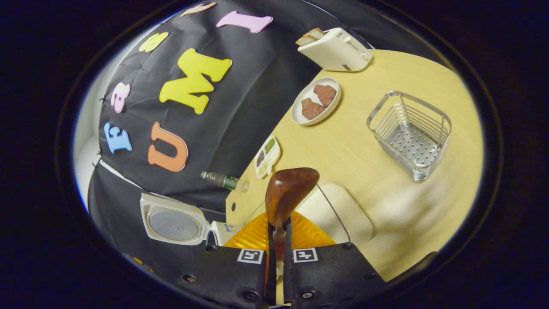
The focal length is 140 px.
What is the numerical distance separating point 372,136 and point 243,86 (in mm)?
603

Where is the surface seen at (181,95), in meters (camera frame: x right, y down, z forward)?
(-0.505, -0.381, 0.535)

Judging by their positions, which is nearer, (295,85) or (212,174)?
(212,174)

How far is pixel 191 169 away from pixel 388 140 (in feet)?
3.113

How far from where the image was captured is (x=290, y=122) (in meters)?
0.511

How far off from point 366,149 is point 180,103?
82.9 cm

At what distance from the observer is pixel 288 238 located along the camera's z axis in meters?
0.084

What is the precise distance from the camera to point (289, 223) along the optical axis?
4.18 inches

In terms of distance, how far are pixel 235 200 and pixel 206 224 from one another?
0.334 metres

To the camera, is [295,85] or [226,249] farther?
[295,85]

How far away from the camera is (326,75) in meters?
0.414

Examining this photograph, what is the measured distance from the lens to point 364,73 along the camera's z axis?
0.256 metres

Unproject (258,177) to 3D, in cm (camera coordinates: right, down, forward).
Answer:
(-6.6, 8.7, 53.0)

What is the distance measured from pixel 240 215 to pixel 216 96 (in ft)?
2.177

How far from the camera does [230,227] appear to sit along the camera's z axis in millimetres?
328

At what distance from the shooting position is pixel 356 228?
0.168 m

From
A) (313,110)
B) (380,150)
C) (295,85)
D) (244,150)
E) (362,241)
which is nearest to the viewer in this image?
(362,241)

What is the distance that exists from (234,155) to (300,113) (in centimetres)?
47.8

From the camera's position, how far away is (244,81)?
56.1cm

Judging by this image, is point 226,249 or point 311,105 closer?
point 226,249

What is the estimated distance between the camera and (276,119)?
2.268 feet

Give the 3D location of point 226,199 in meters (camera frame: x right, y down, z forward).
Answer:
(-0.337, 0.321, 0.861)

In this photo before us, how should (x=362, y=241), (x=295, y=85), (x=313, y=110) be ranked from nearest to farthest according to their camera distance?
(x=362, y=241), (x=313, y=110), (x=295, y=85)
